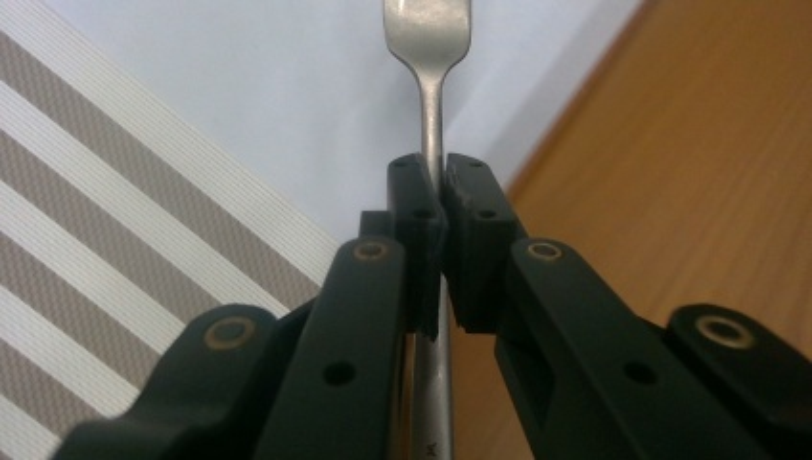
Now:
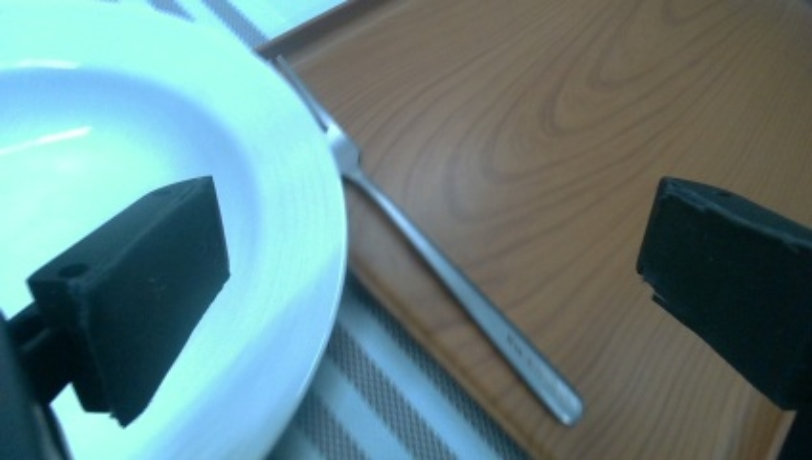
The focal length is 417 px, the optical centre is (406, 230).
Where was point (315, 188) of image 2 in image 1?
out of view
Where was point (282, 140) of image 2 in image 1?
out of view
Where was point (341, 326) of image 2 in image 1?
out of view
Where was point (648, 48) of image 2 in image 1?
out of view
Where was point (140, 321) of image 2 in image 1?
on the gripper
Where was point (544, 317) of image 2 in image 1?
out of view
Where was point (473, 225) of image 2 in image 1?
out of view
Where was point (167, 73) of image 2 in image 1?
out of view
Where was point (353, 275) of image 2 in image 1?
out of view
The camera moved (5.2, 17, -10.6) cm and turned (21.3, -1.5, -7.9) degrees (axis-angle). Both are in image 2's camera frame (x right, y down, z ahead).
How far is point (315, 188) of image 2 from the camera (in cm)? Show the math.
In image 1: out of view, so can't triangulate
Depth: about 15.1 cm
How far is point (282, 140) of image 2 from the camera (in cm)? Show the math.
In image 1: out of view, so can't triangulate
Depth: about 16.0 cm
